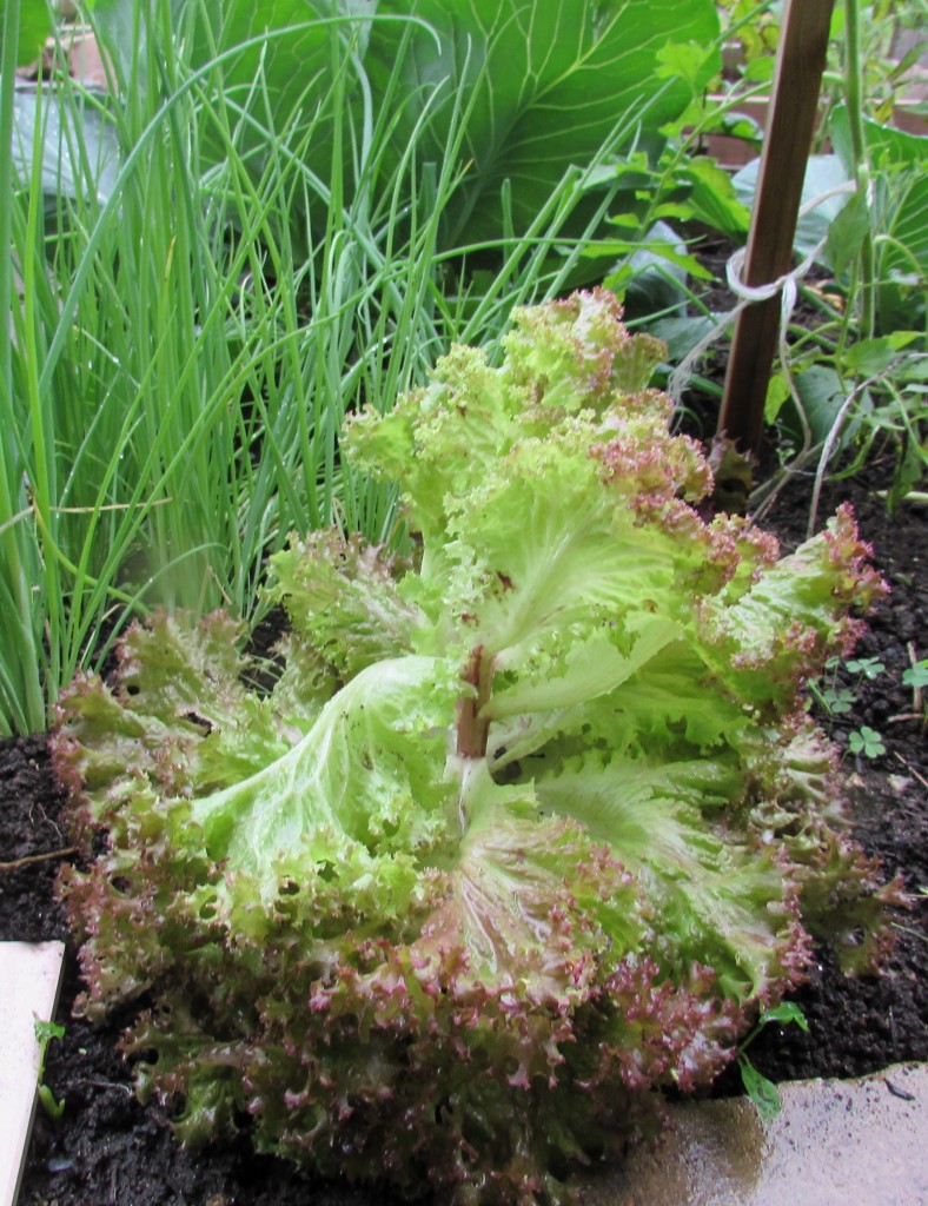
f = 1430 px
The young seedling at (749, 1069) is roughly 2.7 cm across.
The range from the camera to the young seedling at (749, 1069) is 53.6 cm.
